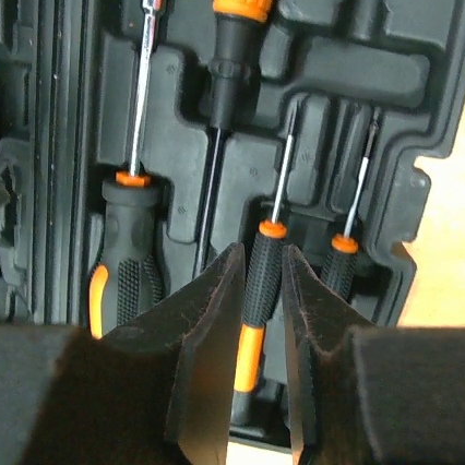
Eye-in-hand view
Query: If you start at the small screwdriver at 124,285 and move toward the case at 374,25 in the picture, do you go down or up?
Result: Up.
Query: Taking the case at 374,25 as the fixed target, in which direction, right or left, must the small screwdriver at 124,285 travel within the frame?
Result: Right.
